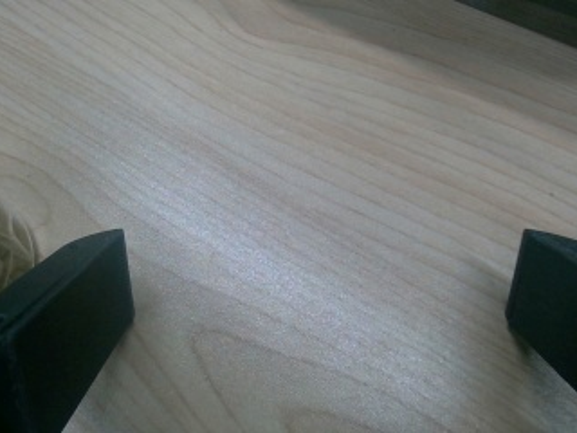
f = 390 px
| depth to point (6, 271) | 8.0 centimetres |
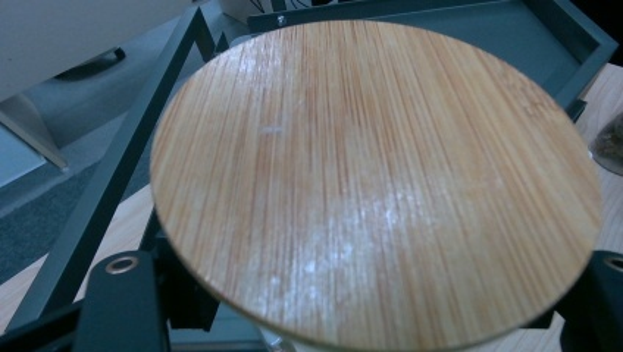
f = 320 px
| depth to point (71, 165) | 126.3 centimetres |
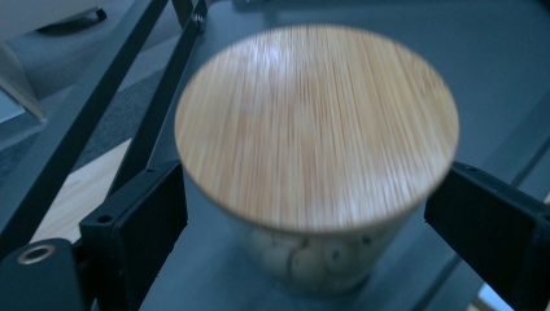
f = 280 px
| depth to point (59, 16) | 105.5 centimetres |
